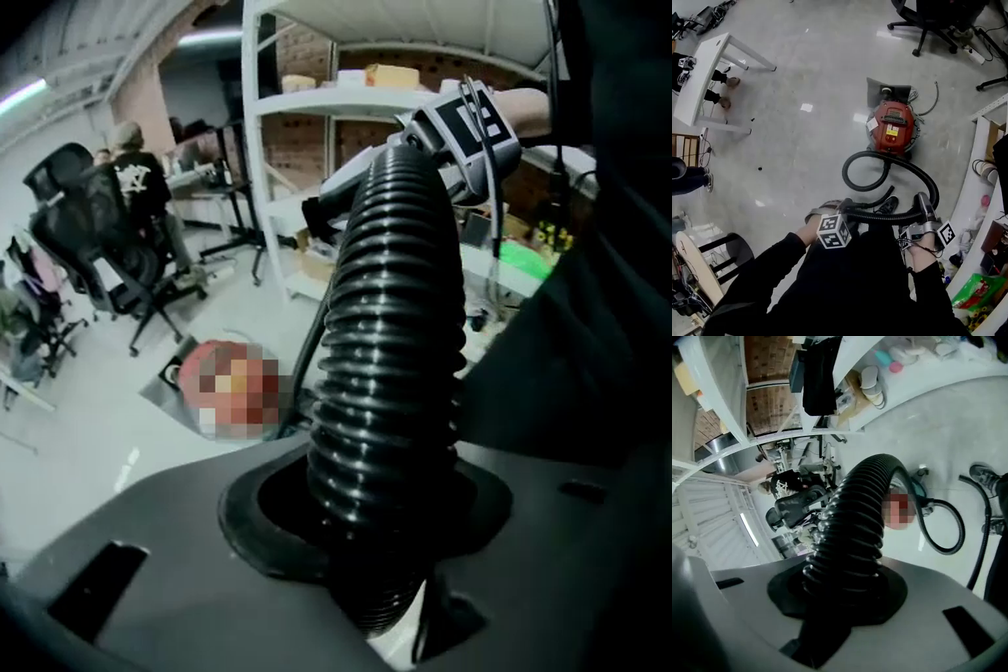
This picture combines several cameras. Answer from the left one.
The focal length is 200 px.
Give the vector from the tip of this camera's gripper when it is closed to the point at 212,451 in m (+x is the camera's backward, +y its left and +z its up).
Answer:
(-0.673, 0.603, -0.466)

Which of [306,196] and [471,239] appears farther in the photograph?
[306,196]

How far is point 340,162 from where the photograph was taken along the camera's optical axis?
3.461ft

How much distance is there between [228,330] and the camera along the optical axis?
1182mm

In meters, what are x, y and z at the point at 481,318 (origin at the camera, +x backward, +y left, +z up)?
(-0.802, -0.693, 0.086)

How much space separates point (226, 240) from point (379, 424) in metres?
2.447

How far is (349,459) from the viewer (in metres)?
0.083

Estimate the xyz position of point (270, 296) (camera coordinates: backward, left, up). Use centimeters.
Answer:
(-135.4, 45.3, 27.5)

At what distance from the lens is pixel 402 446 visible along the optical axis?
78 mm

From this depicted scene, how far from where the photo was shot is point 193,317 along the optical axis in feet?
4.131

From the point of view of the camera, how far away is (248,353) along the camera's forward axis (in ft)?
1.912

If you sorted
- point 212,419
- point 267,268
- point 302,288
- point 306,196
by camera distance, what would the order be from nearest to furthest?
point 212,419 → point 306,196 → point 302,288 → point 267,268

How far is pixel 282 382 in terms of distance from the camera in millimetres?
617

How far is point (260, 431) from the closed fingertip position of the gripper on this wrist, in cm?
53.4

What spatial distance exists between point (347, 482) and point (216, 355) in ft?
1.893

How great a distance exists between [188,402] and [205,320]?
0.896m

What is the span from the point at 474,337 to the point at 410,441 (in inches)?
39.41

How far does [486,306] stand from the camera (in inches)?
33.08

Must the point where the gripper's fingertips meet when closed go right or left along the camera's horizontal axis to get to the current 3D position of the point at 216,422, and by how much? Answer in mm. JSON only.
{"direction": "left", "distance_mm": 352}

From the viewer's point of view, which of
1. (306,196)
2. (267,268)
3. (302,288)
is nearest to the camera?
(306,196)

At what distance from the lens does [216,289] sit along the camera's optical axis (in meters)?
1.421

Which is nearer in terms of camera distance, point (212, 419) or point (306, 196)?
point (212, 419)

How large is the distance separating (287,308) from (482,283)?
1.176m

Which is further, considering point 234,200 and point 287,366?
point 234,200

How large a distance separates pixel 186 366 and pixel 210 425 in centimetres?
18.1

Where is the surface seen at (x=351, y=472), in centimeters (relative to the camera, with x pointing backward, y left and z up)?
(-8.2, -0.5, -6.3)

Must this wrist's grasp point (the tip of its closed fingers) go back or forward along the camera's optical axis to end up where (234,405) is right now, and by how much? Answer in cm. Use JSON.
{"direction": "forward", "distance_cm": 38.0}
